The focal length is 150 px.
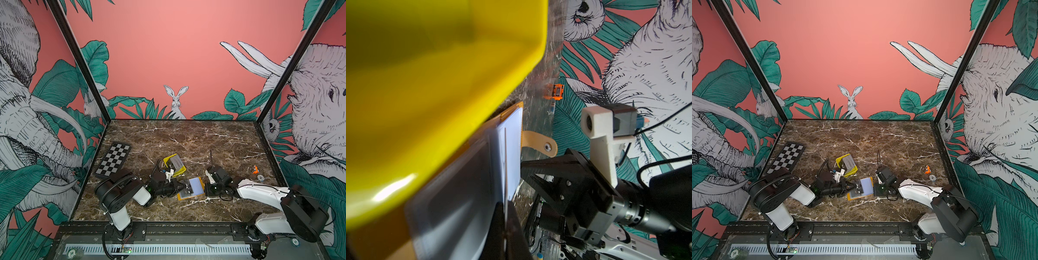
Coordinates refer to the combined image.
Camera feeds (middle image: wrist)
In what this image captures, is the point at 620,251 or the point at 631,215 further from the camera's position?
the point at 620,251

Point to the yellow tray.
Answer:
(391, 90)

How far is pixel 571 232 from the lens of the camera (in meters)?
0.185

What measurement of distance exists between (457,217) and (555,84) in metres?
0.483

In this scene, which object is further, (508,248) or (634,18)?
(634,18)

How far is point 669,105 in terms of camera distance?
562mm

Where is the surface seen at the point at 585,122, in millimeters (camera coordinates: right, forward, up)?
(81, 190, 9)

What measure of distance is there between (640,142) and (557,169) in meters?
0.576

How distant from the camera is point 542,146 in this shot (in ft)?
0.621

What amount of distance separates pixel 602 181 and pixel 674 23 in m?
0.663

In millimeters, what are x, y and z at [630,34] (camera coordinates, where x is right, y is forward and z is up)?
(405, 571, 326)

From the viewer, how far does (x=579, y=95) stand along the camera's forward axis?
0.645 m

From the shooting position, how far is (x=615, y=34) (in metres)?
0.584

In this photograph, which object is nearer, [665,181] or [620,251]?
[665,181]

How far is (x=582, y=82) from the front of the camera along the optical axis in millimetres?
637

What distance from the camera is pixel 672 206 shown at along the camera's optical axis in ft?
0.580

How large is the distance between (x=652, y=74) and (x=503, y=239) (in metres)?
0.729

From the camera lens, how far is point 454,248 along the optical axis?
0.077 m
